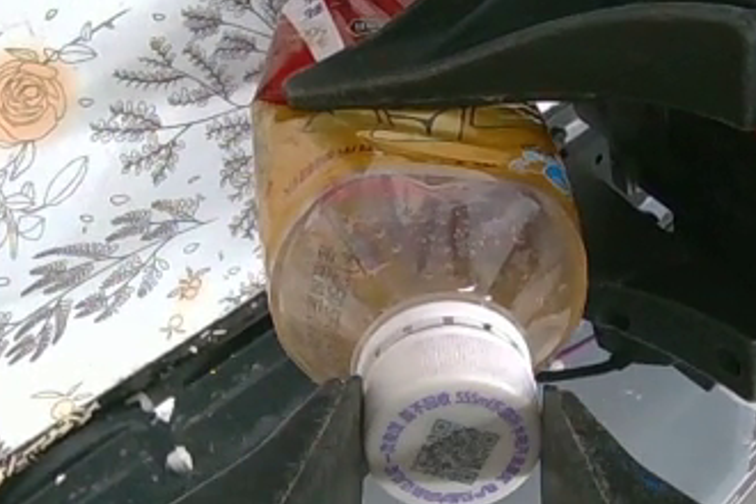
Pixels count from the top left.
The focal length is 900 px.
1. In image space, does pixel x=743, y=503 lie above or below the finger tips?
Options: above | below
below
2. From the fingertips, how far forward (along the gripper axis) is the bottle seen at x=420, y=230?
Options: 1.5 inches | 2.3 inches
1.5 inches
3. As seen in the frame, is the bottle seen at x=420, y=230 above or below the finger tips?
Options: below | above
above
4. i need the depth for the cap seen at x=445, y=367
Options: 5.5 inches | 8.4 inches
5.5 inches
